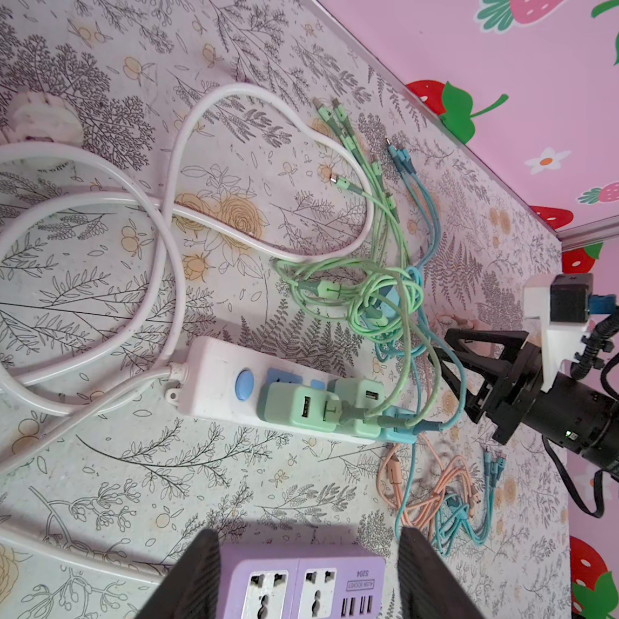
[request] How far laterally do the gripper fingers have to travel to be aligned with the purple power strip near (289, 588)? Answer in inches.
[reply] 0.7 inches to the left, roughly.
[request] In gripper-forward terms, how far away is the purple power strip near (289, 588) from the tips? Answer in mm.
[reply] About 95 millimeters along the axis.
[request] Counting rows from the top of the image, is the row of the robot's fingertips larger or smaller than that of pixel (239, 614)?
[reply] The row number is smaller for the robot's fingertips.
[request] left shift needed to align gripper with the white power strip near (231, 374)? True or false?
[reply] True.
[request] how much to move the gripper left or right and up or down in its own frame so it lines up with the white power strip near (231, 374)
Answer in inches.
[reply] Move 2.3 inches to the left and 1.9 inches down.
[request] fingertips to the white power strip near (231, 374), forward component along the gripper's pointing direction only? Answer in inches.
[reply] About 5.9 inches along the axis.
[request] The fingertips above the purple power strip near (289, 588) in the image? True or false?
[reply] True.
